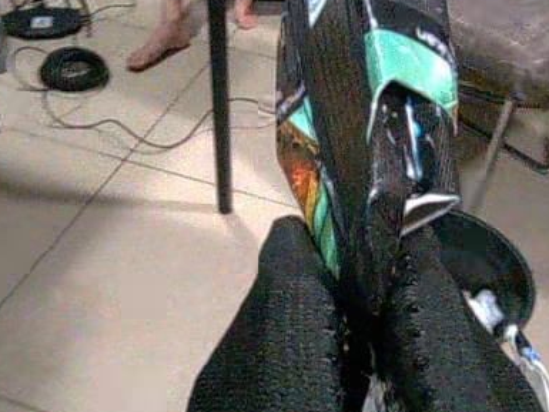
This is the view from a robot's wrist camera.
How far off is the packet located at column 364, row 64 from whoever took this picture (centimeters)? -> 7.3
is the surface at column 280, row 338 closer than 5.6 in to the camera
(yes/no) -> yes
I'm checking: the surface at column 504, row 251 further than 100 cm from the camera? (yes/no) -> no
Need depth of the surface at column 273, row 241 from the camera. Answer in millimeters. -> 83
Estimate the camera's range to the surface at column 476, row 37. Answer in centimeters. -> 85.2
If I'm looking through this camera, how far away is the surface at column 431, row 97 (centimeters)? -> 7.2
